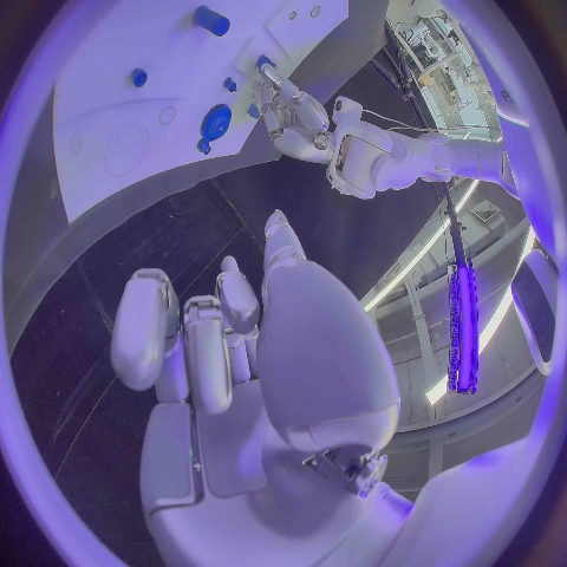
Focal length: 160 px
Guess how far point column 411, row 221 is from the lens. 95.0 cm, roughly.
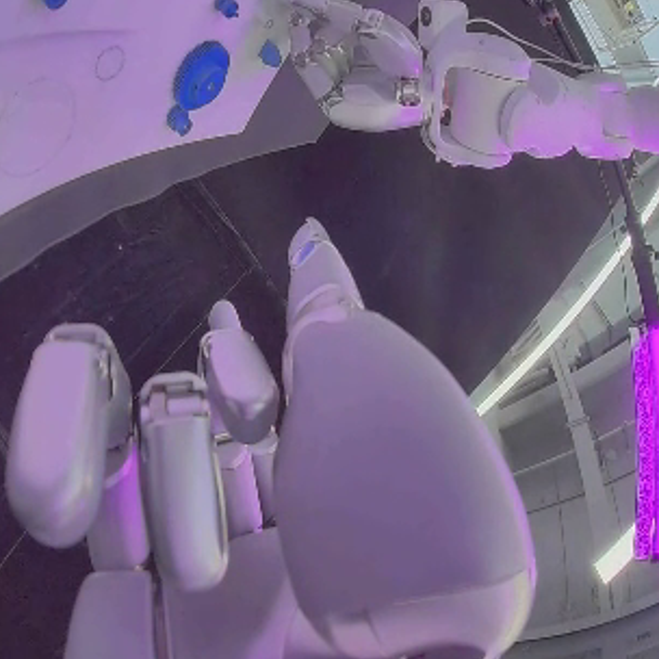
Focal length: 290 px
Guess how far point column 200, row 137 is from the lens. 31.5 cm, roughly.
